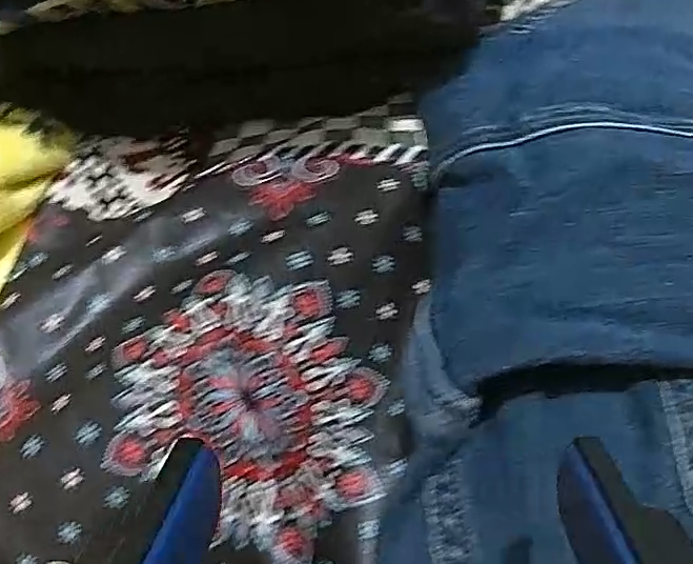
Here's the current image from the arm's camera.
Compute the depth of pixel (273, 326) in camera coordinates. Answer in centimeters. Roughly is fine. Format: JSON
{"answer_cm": 22}
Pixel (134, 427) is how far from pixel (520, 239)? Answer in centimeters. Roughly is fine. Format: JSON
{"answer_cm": 14}
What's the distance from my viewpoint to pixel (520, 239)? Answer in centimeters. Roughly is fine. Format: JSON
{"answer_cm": 20}
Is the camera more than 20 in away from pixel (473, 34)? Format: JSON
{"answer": false}
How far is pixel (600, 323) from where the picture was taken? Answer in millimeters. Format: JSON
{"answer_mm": 176}
